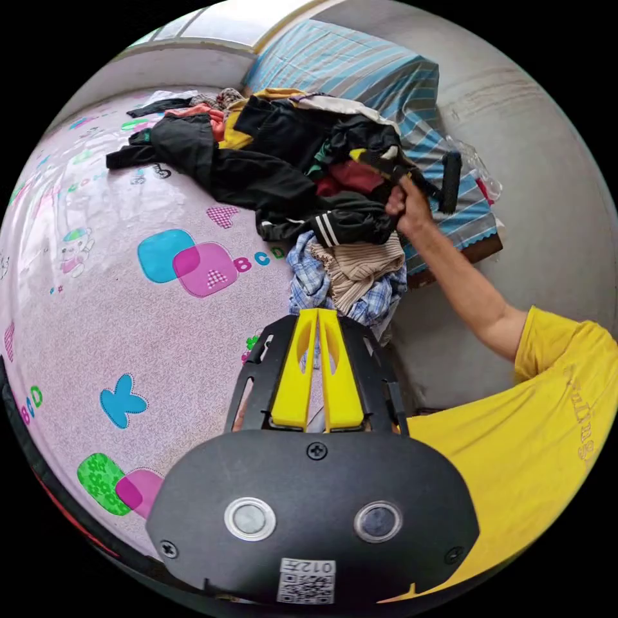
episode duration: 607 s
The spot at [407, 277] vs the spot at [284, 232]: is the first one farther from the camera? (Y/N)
Y.
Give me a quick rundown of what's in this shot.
A wrist-camera view of a black and yellow gripper facing a messy heap of clothes on a printed sheet, with a person in yellow reaching in from the right.
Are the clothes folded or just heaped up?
Heaped up, not folded
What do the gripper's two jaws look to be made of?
Yellow plastic
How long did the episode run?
The episode ran for 607 s.
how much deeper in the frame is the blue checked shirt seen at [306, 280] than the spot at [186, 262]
4.5 inches.
